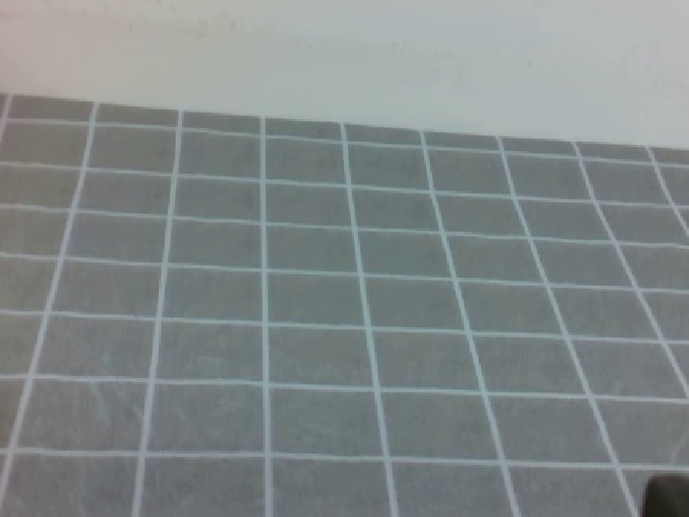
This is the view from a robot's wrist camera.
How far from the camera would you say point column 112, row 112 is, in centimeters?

56.0 cm

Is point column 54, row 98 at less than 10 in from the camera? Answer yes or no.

No

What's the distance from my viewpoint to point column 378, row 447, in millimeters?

386 mm

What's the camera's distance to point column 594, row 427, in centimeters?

41.5 cm

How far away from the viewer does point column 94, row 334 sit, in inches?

16.3 in

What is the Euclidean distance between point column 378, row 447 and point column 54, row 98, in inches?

12.2 in

